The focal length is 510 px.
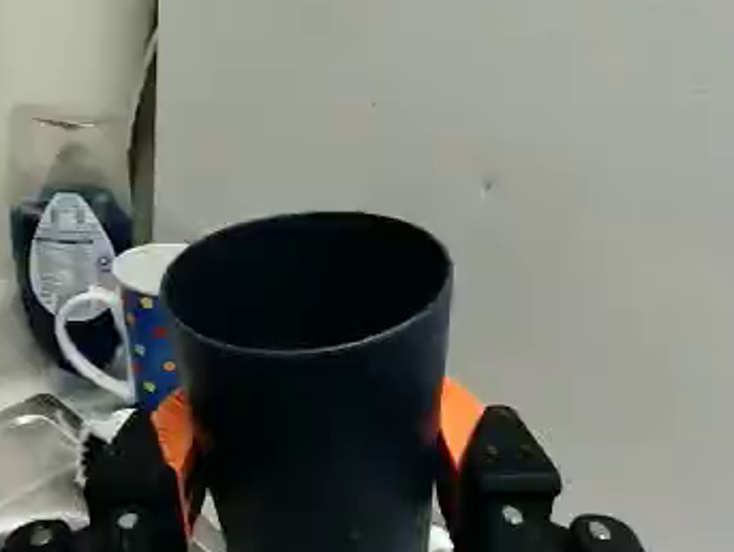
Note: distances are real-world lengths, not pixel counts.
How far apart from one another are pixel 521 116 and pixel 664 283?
0.365ft

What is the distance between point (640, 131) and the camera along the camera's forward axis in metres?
0.259

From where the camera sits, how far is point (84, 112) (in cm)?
41.9

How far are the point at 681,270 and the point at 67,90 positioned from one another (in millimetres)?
448

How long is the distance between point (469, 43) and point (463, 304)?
14.8 cm

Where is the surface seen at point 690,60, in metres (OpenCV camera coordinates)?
(0.142, -0.095, 0.244)

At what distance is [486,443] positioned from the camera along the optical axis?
133 mm

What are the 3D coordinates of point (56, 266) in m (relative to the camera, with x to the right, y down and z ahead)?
(-0.241, -0.008, 0.374)

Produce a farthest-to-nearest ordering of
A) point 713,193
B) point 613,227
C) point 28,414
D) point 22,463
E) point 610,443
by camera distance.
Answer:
point 28,414
point 22,463
point 610,443
point 613,227
point 713,193

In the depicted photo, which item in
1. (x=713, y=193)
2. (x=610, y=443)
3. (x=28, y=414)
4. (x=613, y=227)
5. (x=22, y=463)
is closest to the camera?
(x=713, y=193)

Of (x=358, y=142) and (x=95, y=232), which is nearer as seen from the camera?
(x=358, y=142)

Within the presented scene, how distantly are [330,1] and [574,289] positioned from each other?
224 mm

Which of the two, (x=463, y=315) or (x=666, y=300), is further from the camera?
(x=463, y=315)

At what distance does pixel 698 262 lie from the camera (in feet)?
0.855

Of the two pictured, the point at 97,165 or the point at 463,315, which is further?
the point at 97,165

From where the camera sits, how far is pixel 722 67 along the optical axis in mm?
240

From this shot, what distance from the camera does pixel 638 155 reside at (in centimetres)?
26.2

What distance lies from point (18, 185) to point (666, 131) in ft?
1.416

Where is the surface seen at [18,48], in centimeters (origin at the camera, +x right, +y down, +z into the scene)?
(-26.0, -17.0, 36.0)

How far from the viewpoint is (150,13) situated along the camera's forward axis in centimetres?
43.7

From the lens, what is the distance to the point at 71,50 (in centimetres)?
39.4

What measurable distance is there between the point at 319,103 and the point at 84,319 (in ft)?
0.824

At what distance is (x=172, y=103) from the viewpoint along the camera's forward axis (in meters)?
0.404
